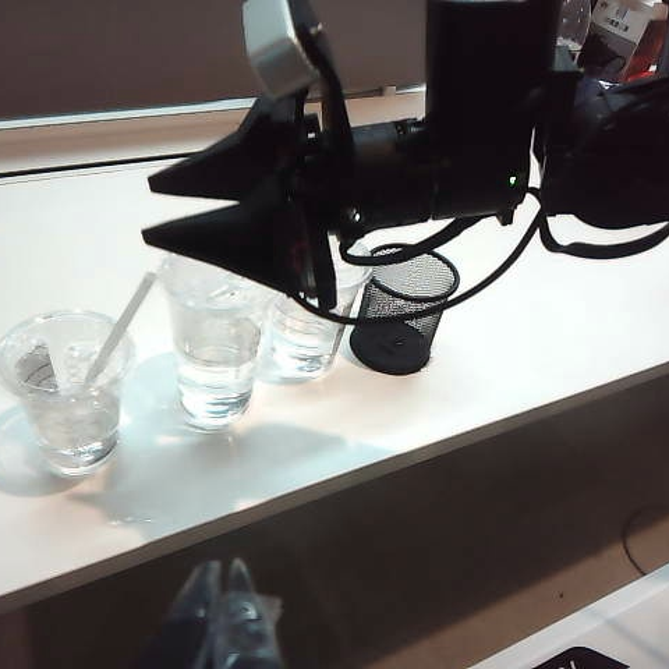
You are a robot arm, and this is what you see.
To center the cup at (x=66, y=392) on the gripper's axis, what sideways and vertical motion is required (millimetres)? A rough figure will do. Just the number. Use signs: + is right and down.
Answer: -142, 162
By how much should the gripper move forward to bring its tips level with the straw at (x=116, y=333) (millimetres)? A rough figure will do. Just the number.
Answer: 332
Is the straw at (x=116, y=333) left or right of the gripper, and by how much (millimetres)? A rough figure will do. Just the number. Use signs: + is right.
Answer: -115
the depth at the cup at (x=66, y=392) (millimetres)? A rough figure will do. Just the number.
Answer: 430
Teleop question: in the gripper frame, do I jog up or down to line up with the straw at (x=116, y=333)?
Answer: down
